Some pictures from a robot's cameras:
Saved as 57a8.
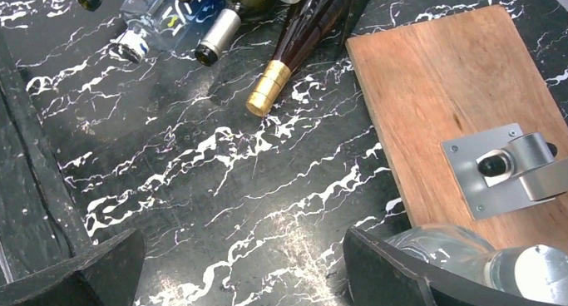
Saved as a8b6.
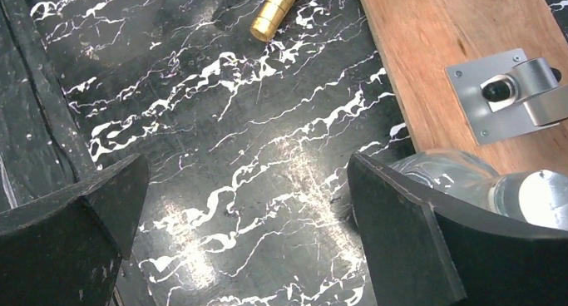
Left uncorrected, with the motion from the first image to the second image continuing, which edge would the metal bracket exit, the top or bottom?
Top
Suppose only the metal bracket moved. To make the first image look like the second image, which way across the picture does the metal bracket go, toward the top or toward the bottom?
Toward the top
